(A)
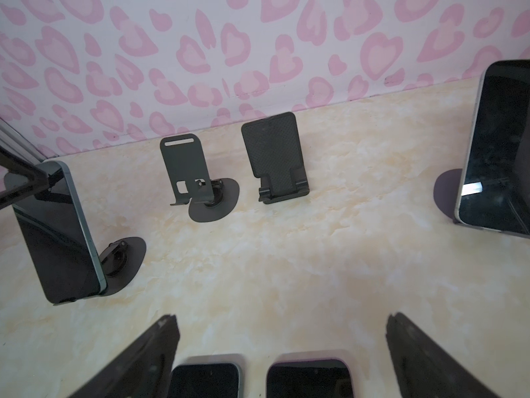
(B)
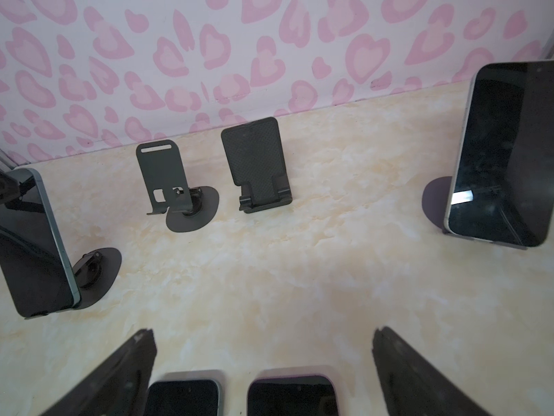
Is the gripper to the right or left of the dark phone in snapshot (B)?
left
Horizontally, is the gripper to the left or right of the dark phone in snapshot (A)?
left
